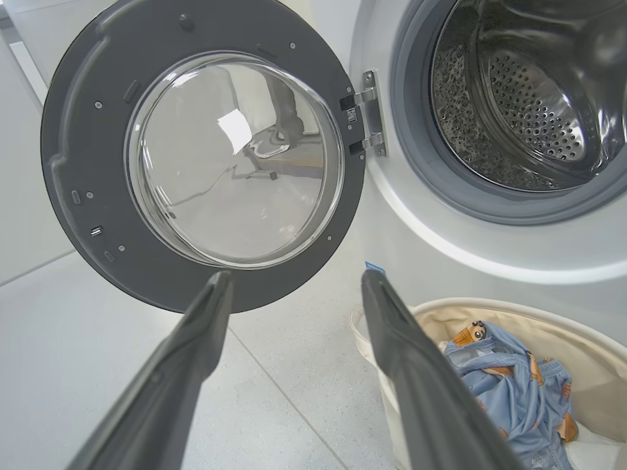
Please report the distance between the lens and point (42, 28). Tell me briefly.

Maybe 140.0 cm.

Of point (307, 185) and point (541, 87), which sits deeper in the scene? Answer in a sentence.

Point (541, 87) is farther.

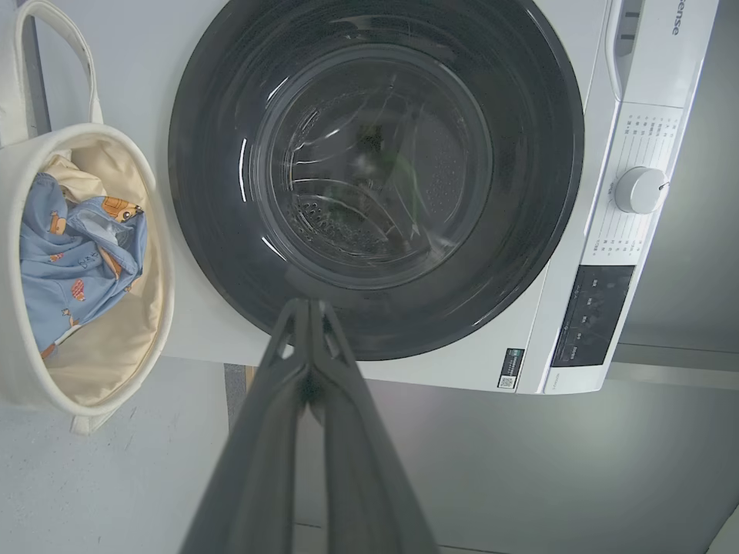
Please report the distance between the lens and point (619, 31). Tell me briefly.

Maybe 45.5 cm.

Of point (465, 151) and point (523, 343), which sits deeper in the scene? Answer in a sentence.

Point (523, 343) is farther.

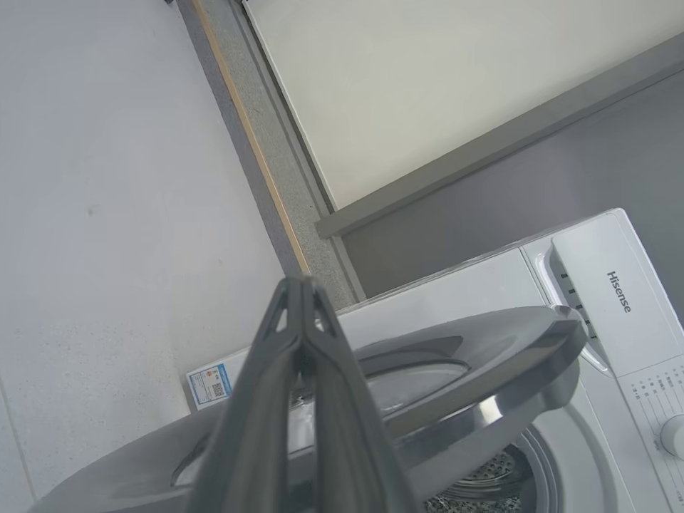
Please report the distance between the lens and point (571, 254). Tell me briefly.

Maybe 51.9 cm.

